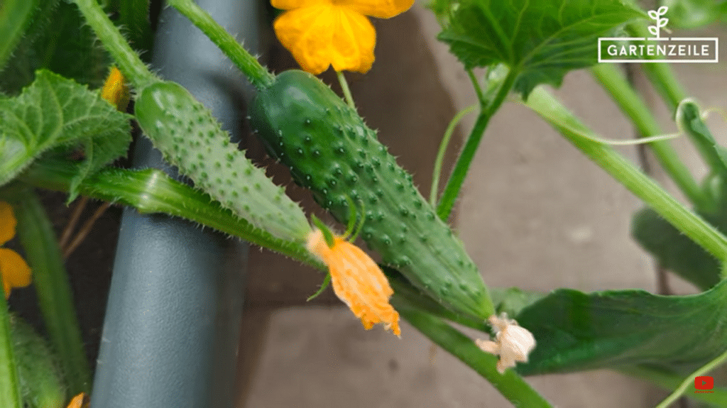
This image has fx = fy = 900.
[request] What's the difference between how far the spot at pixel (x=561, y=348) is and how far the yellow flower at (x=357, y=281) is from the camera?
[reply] about 3.0 inches
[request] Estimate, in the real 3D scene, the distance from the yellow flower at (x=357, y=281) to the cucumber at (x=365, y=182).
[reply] about 1.5 inches
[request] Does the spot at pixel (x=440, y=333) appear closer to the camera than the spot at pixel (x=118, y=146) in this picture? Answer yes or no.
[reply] no
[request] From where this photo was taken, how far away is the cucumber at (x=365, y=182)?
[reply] about 11.7 inches
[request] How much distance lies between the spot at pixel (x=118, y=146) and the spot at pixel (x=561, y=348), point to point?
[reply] about 7.2 inches
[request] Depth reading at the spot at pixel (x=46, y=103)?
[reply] about 10.7 inches
